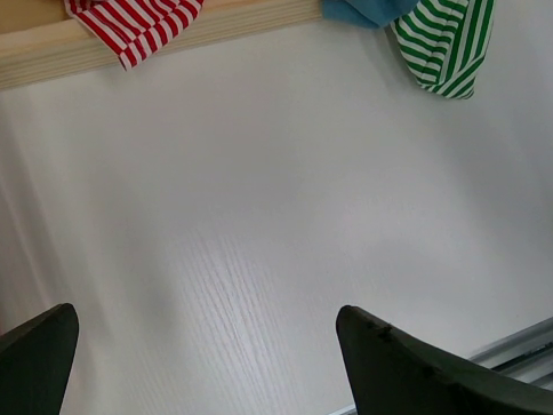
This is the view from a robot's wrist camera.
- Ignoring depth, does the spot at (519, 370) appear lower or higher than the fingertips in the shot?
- In the shot, the spot at (519, 370) appears lower than the fingertips.
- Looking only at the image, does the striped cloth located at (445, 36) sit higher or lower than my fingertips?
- The striped cloth located at (445, 36) is higher in the image.
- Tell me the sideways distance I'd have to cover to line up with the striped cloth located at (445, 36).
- From here, 194 mm to the right.
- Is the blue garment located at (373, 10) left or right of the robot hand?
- Going by the photo, right.
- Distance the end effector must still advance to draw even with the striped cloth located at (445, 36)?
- About 307 mm.
